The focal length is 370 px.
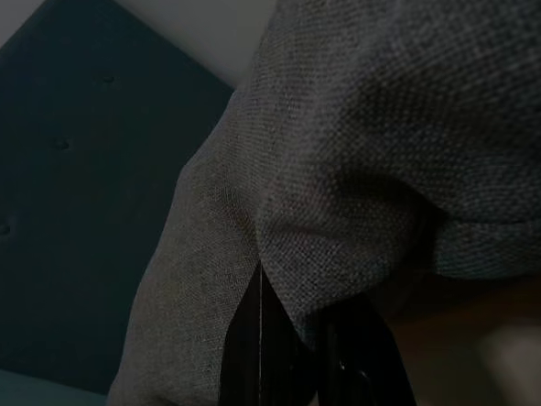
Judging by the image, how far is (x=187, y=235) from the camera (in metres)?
0.131

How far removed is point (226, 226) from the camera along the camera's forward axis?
0.389 ft

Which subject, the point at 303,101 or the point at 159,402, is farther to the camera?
the point at 159,402

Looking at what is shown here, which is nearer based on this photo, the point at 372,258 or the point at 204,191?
the point at 372,258

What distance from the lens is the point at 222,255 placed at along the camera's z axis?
118 mm

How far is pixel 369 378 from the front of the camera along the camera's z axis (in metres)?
0.064

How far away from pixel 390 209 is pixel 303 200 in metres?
0.015

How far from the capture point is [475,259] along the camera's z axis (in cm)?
6.4

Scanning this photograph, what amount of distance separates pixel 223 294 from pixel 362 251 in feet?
0.199

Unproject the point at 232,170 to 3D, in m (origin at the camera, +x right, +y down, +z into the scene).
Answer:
(-0.012, -0.010, 0.114)

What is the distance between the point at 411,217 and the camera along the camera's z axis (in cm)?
6.5

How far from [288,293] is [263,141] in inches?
1.43

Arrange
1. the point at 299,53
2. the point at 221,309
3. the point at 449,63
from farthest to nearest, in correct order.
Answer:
1. the point at 221,309
2. the point at 299,53
3. the point at 449,63

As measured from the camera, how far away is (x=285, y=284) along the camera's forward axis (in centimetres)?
7.1

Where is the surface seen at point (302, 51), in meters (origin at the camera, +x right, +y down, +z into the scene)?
(0.006, -0.029, 0.071)

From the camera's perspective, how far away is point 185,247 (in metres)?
0.130

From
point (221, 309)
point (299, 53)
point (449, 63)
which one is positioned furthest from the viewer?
point (221, 309)

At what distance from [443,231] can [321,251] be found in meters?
0.022

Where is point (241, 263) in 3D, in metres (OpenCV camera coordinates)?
(-0.009, 0.018, 0.113)

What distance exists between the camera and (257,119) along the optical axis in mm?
88

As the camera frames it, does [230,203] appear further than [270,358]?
Yes

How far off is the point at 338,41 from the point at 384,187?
0.085 feet

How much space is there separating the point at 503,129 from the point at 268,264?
0.045 meters
